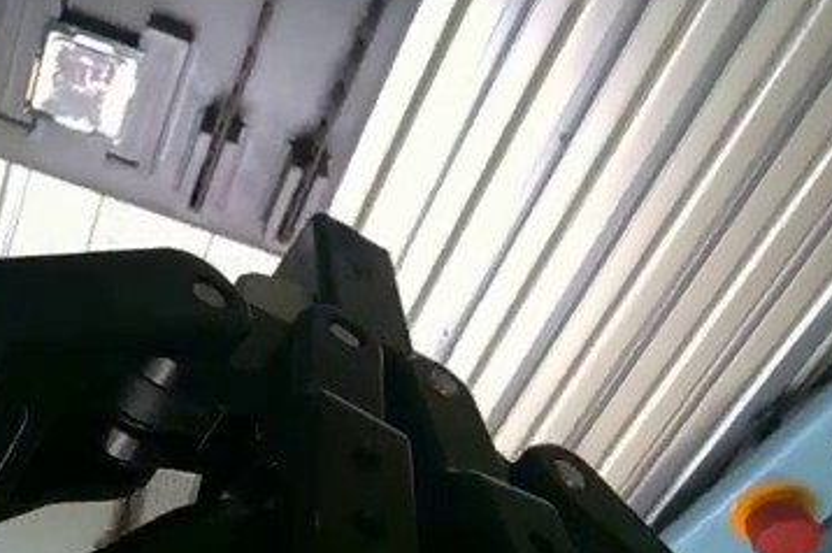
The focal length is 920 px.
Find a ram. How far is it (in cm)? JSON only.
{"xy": [266, 10], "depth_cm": 33.0}
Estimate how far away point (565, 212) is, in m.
0.377
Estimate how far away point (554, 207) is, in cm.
37.6
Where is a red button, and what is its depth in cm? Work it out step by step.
Position in the image: (779, 526)
Opposite edges: (755, 552), (809, 512)
Span in pixels = √((809 − 755)² + (552 − 512)²) = 67 px
True span ≈ 2.9 cm
Distance from the camera = focal length × true span / span in pixels = 920 × 2.9 / 67 = 39.8 cm
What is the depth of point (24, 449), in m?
0.097
